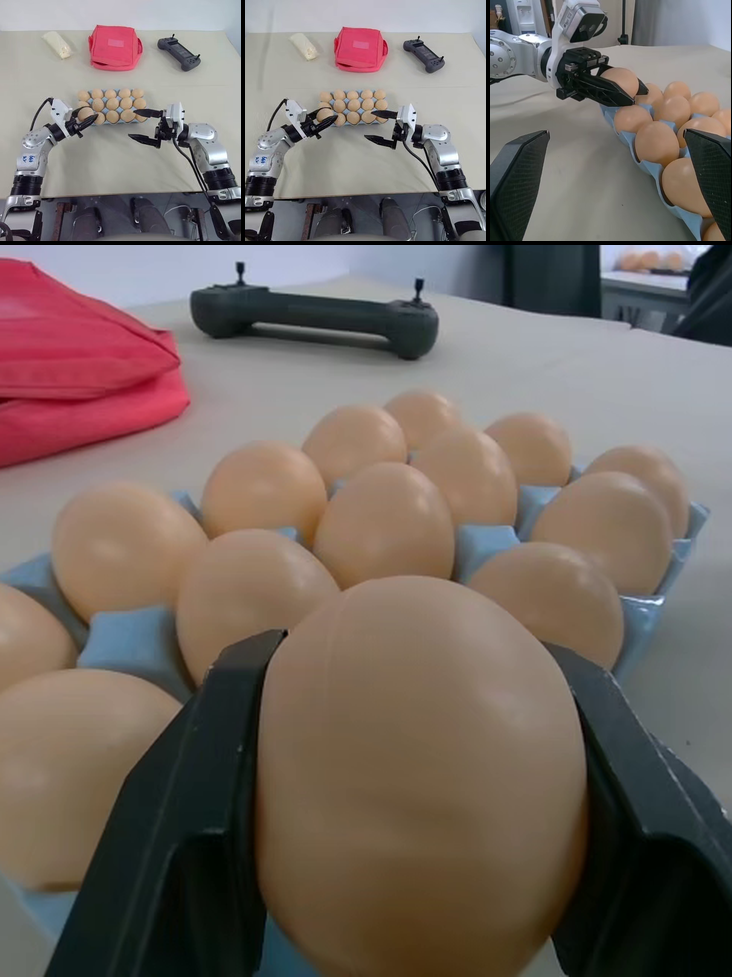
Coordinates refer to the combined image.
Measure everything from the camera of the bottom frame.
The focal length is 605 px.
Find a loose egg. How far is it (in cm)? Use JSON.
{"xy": [418, 765], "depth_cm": 6.0}
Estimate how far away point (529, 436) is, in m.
0.22
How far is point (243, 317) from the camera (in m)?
0.51
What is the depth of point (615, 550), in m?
0.17
